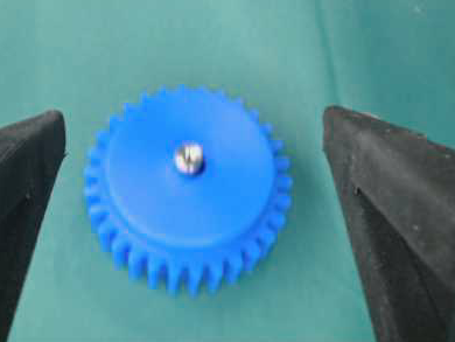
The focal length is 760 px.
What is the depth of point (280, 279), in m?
0.343
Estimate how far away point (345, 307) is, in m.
0.338
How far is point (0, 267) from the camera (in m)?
0.127
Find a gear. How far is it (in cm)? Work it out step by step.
Position in the image: (188, 186)
Edges: (127, 266), (246, 110)
Apparent span = √((246 − 127)² + (266 − 110)²) = 196 px
Physical span ≈ 8.6 cm
Distance from the camera = focal length × physical span / apparent span = 760 × 8.6 / 196 = 33.3 cm
